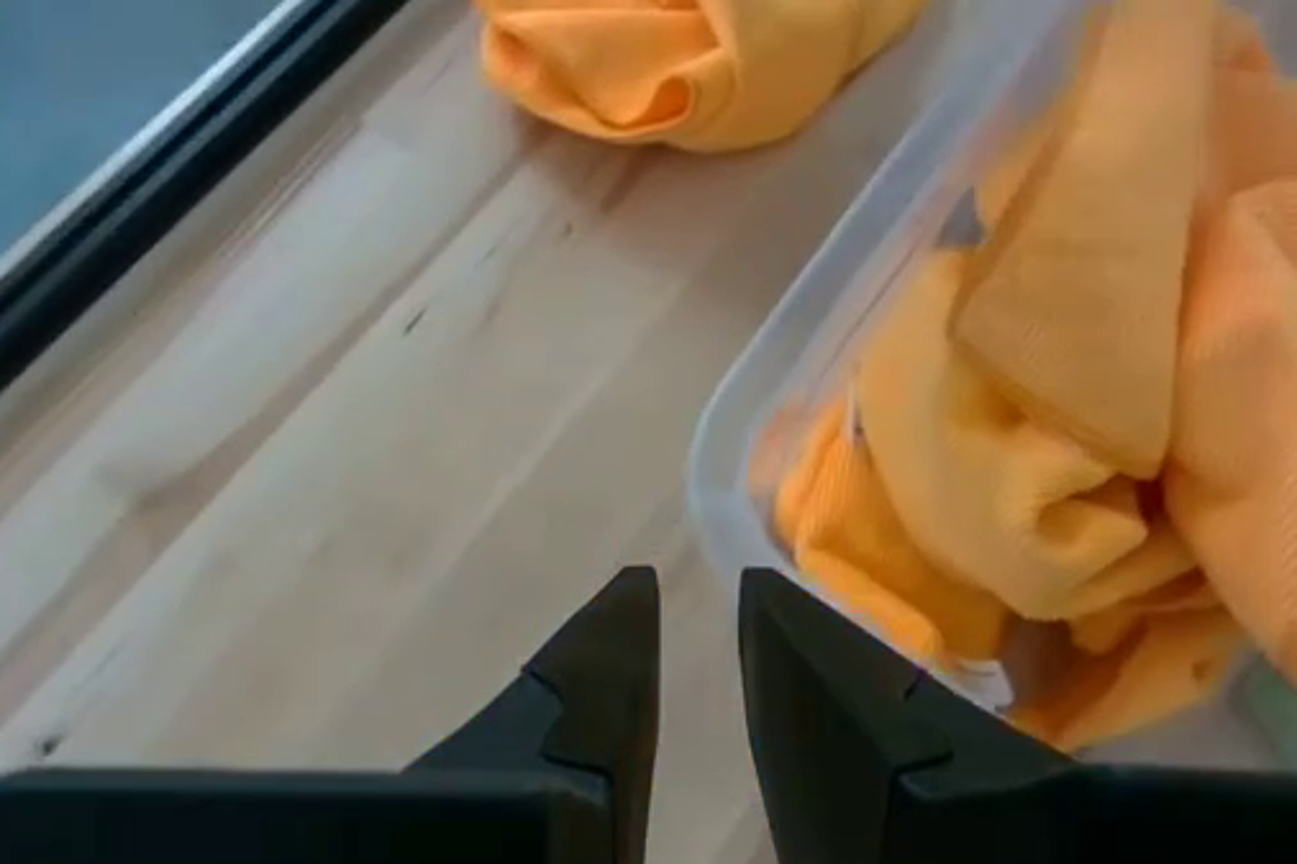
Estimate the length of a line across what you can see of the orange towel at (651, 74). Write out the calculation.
Physical size: about 14.8 cm
Edges: (488, 74), (847, 74)
Apparent size = 847 - 488 = 359 px
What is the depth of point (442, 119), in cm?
35.8
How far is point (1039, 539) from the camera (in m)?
0.203
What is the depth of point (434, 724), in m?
0.291
